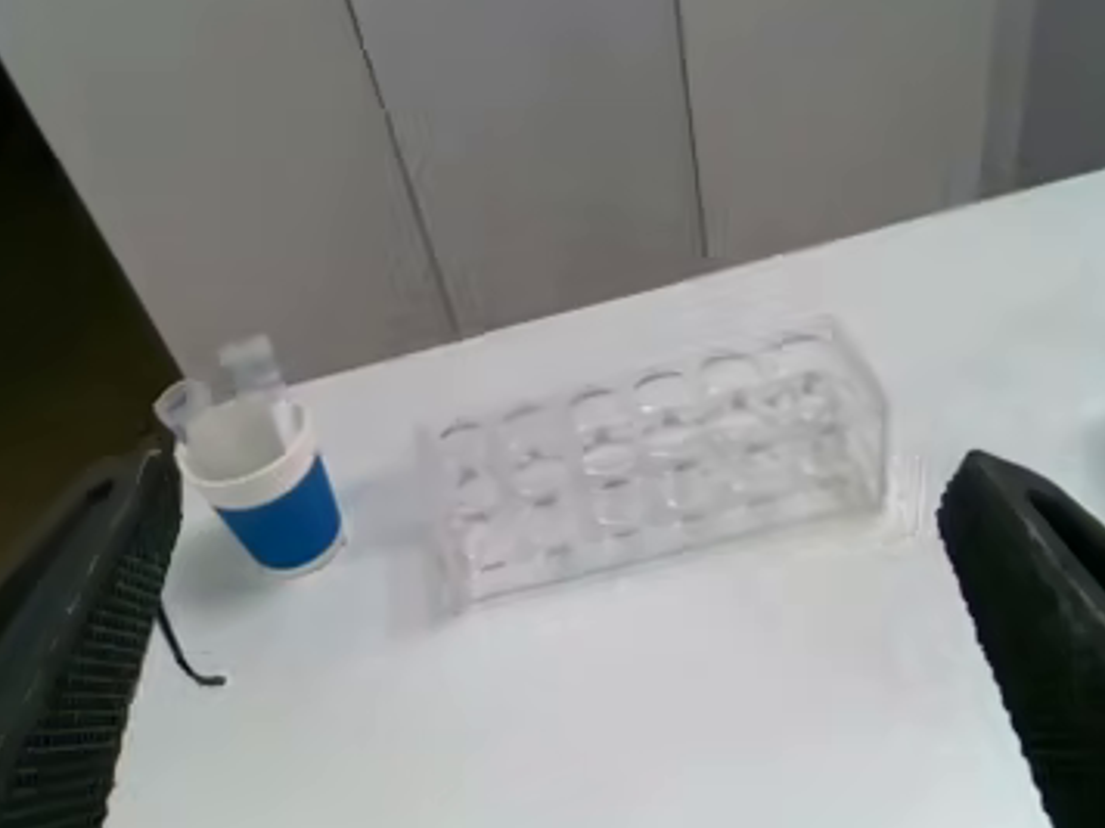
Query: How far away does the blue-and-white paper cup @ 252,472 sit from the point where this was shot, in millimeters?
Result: 562 millimeters.
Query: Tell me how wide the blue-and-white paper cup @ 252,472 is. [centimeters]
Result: 7.0 centimeters.
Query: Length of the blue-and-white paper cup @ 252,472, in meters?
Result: 0.109 meters.
